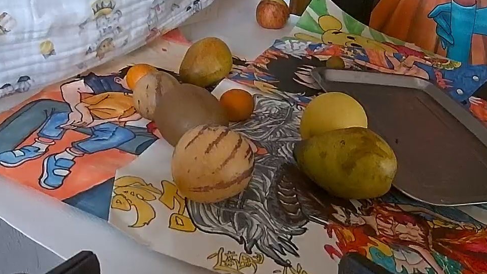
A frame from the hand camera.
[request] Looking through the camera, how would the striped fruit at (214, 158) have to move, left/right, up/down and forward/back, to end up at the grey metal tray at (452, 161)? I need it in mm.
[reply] 238 millimeters right, 1 millimeter down and 101 millimeters forward
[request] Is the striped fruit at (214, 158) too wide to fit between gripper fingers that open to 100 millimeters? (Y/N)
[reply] N
